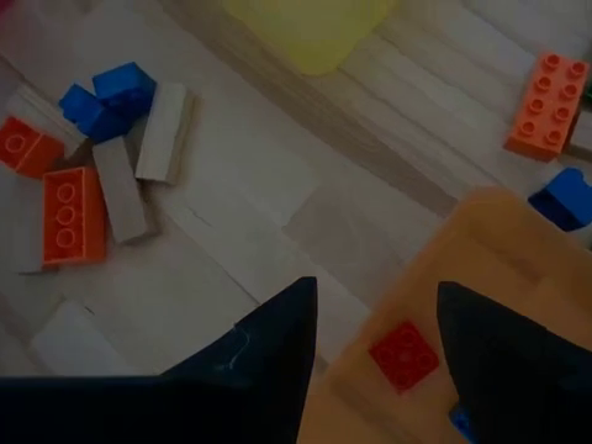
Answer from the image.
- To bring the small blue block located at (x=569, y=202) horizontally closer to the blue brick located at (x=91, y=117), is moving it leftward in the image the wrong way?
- no
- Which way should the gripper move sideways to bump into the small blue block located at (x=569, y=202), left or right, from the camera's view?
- right
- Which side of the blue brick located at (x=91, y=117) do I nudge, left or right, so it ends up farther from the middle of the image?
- right
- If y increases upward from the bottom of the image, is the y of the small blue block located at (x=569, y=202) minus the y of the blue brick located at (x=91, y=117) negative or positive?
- negative
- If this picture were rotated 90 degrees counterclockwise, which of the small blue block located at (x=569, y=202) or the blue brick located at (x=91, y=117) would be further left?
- the blue brick
